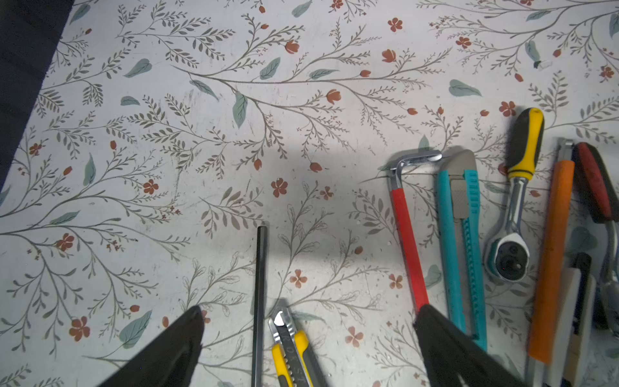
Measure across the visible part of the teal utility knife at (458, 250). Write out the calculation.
Physical size ≈ 3.0 cm
Edges: (441, 251), (479, 249)
Size in pixels = √((479 - 441)² + (251 - 249)²) = 38 px
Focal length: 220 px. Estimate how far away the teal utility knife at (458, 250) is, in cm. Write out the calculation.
Depth = focal length · physical size / size in pixels = 220 · 3.0 / 38 = 17.4 cm
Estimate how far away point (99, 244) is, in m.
0.205
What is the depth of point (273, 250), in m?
0.196
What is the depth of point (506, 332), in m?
0.174
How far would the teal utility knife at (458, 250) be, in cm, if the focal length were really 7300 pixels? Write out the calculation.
Depth = focal length · physical size / size in pixels = 7300 · 3.0 / 38 = 576.3 cm
